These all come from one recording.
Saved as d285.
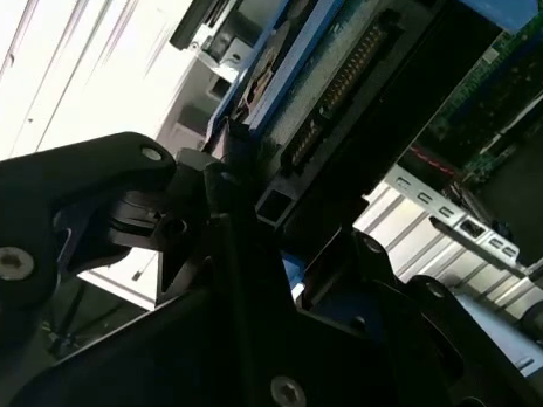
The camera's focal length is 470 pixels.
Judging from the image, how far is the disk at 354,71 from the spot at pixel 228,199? About 4 cm.
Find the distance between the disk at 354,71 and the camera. About 11 cm.
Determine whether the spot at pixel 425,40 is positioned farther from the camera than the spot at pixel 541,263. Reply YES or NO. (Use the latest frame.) NO.
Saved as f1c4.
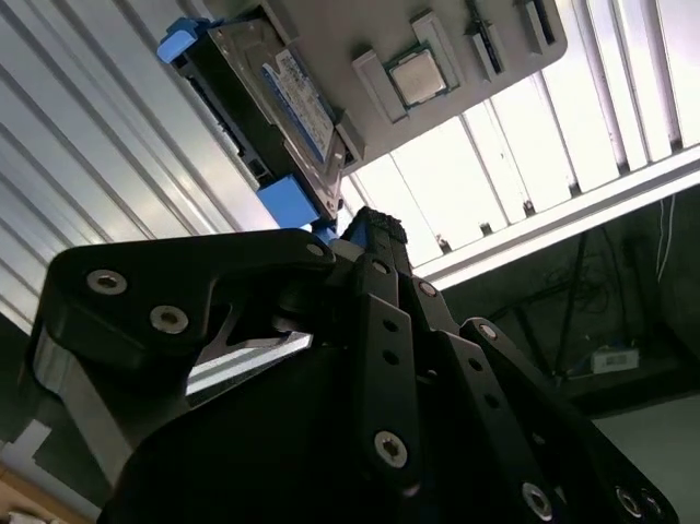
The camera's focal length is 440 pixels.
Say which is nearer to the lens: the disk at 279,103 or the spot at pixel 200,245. The spot at pixel 200,245.
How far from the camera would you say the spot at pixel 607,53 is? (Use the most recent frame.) About 31 cm.
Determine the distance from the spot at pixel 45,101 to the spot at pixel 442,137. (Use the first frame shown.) About 42 cm.
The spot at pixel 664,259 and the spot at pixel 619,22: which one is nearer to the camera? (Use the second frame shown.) The spot at pixel 619,22.
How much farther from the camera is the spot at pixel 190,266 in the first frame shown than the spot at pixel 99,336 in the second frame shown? 3 cm.
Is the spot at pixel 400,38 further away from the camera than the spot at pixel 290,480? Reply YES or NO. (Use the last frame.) YES.
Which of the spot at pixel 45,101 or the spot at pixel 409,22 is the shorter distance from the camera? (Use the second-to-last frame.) The spot at pixel 409,22.
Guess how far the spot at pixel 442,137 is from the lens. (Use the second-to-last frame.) About 48 cm.
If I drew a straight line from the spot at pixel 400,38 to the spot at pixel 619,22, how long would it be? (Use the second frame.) About 15 cm.
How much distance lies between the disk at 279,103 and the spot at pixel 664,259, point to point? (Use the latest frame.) About 150 cm.
